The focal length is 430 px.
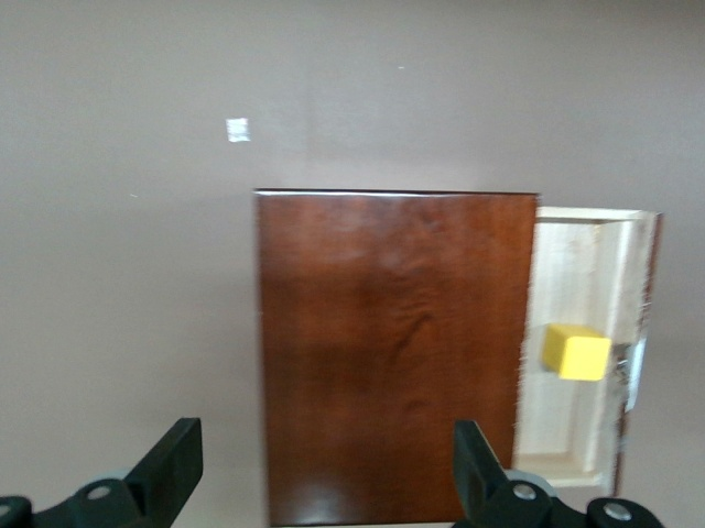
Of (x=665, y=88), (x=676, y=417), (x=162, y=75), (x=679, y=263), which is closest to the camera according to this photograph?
(x=162, y=75)

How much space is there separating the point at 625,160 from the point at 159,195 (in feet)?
2.119

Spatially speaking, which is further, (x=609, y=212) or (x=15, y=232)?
(x=15, y=232)

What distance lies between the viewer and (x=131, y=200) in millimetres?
571

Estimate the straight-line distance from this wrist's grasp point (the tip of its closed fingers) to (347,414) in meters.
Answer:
0.264

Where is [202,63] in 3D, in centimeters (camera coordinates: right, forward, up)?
(-19.7, 54.4, 26.4)

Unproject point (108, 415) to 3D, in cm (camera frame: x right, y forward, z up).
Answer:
(-36.5, 62.4, -21.7)

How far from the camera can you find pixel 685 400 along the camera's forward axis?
2.191ft

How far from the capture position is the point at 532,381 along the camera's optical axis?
52.4 cm

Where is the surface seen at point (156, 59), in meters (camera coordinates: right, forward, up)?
(-0.254, 0.541, 0.267)

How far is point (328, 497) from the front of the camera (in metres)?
0.432

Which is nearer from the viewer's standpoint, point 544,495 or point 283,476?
point 544,495

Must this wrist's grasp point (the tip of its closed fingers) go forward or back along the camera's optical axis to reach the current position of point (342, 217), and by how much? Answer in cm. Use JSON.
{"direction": "forward", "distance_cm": 21.6}

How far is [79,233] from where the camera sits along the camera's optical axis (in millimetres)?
576

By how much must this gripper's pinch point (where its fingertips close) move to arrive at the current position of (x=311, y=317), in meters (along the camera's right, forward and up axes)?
(-0.031, 0.232, 0.017)

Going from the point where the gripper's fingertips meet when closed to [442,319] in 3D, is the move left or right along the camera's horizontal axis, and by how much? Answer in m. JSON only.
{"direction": "right", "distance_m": 0.092}

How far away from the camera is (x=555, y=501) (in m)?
0.102

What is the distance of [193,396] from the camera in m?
0.626

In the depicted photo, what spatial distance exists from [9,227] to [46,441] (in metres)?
0.318

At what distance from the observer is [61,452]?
63.1cm

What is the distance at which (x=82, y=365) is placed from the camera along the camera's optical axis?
609 mm

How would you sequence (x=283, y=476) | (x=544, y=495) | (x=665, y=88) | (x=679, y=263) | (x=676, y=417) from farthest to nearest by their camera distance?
1. (x=676, y=417)
2. (x=679, y=263)
3. (x=665, y=88)
4. (x=283, y=476)
5. (x=544, y=495)

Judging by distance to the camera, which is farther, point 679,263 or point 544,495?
point 679,263

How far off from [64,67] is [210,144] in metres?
0.202

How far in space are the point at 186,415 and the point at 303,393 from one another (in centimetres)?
31.4

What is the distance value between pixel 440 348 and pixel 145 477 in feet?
1.066

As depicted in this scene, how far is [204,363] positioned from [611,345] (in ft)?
1.732
